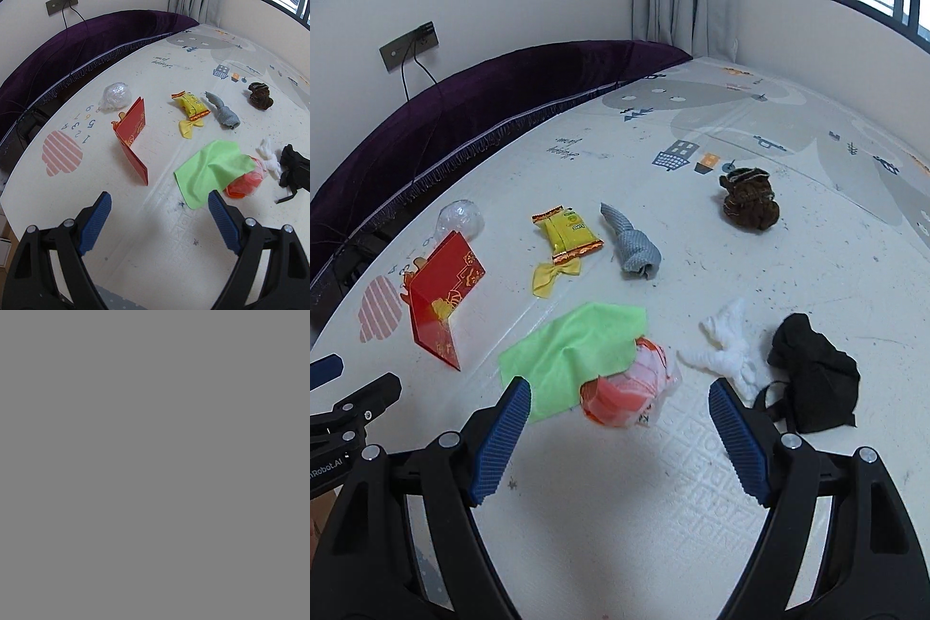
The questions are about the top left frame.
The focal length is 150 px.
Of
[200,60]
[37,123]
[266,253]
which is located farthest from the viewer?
[200,60]

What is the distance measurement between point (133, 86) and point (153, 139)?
0.638 feet

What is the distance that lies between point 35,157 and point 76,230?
0.365 m

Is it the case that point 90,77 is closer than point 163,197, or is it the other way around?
point 163,197

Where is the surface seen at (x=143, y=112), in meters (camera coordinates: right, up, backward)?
(-0.024, 0.085, -0.283)

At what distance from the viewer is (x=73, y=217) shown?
0.786 feet

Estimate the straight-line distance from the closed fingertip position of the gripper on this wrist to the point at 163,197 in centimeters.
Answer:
13.7

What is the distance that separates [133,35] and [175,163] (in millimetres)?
626

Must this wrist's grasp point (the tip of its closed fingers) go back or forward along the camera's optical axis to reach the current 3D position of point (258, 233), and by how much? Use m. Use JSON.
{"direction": "back", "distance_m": 0.073}

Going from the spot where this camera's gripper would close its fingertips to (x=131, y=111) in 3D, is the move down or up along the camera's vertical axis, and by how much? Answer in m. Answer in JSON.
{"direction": "up", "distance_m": 0.109}

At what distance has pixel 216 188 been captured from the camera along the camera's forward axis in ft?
0.867

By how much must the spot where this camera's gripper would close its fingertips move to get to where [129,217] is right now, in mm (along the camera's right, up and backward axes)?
(-51, -78, -113)

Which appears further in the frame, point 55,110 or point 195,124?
point 55,110

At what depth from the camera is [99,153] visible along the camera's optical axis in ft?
0.987

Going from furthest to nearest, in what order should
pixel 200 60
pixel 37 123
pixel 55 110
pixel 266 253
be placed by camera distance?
pixel 200 60
pixel 55 110
pixel 37 123
pixel 266 253

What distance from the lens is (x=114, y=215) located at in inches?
9.64

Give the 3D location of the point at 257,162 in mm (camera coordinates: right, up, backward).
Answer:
(198, -16, -232)

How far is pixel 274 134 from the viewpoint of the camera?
324 mm

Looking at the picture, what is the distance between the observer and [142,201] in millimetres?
257

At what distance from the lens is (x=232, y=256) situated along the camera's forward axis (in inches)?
7.99

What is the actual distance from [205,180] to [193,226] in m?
0.092

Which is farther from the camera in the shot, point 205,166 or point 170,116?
point 170,116

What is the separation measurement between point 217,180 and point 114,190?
0.201m

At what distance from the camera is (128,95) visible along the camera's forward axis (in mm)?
340

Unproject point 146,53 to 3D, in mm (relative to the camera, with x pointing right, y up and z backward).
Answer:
(-41, 425, -505)

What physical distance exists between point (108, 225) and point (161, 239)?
0.099 metres

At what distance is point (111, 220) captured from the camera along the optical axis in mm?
240
